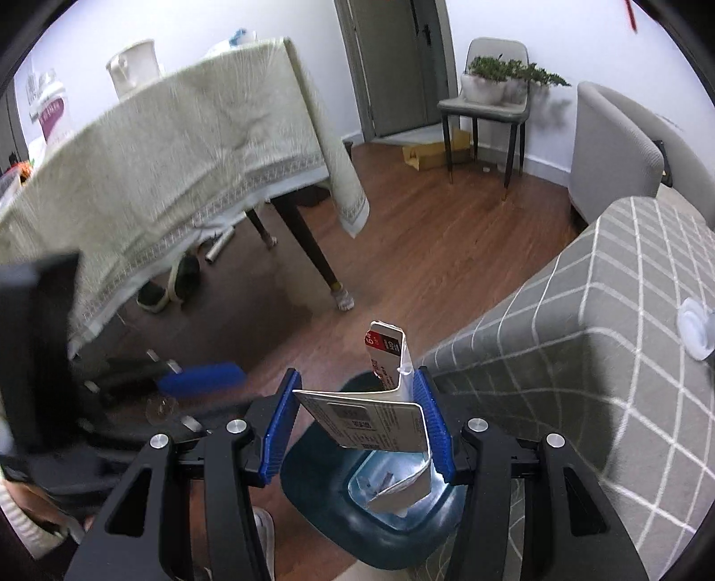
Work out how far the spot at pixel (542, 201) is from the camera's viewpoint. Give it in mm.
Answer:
I'd estimate 1042 millimeters.
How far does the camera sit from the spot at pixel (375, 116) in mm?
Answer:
Roughly 1906 millimeters.
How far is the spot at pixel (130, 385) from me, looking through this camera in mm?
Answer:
That's 123 millimeters.
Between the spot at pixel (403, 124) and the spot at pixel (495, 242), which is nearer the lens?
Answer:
That's the spot at pixel (495, 242).
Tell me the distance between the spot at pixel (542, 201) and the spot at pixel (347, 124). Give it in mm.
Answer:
Around 1558 millimeters.
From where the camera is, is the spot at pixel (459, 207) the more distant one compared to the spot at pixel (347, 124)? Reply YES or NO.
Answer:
NO
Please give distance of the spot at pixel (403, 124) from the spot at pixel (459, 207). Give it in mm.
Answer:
roughly 1511 millimeters
